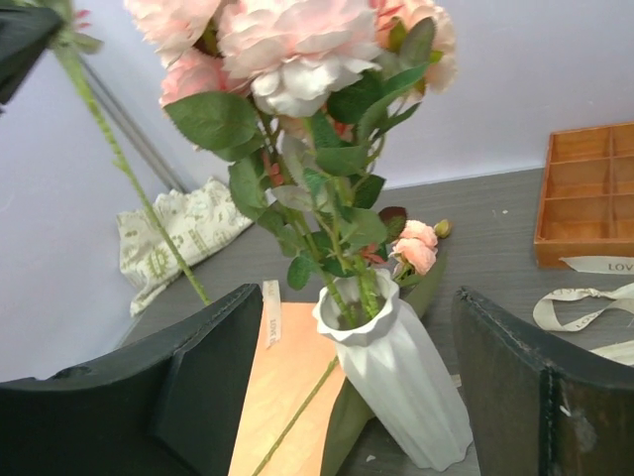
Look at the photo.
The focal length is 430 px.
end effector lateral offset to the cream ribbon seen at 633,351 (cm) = 29 to the right
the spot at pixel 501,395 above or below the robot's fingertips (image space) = below
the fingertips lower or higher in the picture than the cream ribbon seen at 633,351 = higher
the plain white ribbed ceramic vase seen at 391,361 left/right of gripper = right
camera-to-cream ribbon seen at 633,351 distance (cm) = 45
